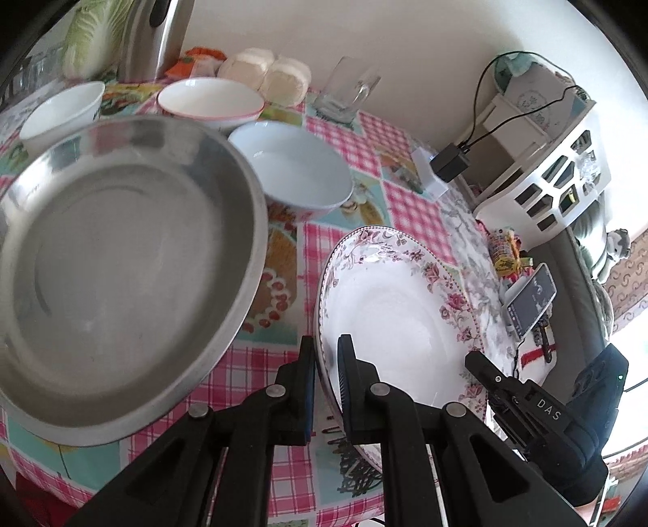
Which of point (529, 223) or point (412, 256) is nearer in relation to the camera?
point (412, 256)

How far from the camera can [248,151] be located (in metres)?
0.20

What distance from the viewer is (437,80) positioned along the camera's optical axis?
431mm

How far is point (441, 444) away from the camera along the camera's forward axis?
0.06 meters

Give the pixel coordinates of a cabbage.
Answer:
(89, 32)

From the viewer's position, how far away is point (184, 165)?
15.5cm

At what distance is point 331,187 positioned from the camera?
21.6 centimetres

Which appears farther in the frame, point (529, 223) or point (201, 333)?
point (529, 223)

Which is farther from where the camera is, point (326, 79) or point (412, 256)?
point (326, 79)

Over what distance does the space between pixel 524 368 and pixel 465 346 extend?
317mm

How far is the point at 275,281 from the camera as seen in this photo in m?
0.20

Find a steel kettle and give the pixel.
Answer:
(155,37)

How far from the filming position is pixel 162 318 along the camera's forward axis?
11.6 centimetres

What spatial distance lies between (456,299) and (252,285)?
18.1 cm

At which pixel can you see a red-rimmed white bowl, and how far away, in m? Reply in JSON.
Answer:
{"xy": [209, 98], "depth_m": 0.206}

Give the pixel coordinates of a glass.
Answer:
(348, 91)

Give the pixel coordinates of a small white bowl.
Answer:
[60,110]

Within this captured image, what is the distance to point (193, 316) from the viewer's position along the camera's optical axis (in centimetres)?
12.1

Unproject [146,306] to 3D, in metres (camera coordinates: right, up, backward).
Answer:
(-0.101, -0.016, -0.115)

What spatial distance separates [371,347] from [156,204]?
18.2 cm

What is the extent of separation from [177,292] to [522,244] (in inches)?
33.81

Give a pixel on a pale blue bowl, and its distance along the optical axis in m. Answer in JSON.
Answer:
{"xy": [291, 166], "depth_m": 0.224}

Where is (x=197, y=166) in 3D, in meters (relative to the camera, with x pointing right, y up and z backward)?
(-0.093, 0.083, -0.155)
